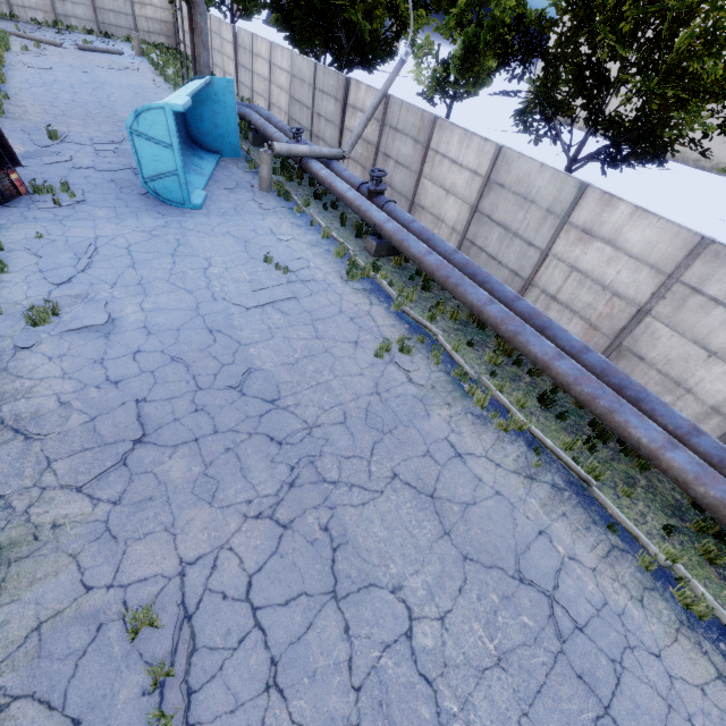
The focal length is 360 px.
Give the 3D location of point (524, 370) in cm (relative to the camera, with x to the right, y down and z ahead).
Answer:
(407, 19, 915)

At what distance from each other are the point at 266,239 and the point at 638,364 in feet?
35.4

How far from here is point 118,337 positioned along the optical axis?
717 cm

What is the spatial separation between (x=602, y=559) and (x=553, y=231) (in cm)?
798

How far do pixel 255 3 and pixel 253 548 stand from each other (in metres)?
37.6

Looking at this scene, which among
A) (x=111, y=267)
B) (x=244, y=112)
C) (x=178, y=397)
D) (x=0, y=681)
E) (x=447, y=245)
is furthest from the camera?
(x=244, y=112)

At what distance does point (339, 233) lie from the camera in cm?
1276

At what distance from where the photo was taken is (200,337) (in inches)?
301

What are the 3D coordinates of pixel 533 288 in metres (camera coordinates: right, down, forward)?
(5.06, -2.20, 10.76)

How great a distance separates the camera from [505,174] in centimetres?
1065

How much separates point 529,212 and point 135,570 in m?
11.7

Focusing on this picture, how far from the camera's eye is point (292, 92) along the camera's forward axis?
761 inches

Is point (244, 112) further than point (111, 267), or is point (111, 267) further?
point (244, 112)

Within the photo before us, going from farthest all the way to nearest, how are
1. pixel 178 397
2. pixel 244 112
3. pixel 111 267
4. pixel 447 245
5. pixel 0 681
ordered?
pixel 244 112 → pixel 447 245 → pixel 111 267 → pixel 178 397 → pixel 0 681

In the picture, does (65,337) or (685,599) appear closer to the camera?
(685,599)

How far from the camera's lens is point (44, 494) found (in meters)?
4.89

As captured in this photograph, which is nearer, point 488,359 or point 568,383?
point 568,383

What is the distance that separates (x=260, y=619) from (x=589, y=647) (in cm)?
440

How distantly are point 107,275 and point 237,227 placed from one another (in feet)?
14.0

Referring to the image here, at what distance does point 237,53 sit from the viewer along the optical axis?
79.0 feet

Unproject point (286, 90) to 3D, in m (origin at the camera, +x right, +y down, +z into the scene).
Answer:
(-4.21, -14.98, 19.94)

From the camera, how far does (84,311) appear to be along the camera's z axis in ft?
24.5

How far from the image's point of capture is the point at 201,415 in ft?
20.6
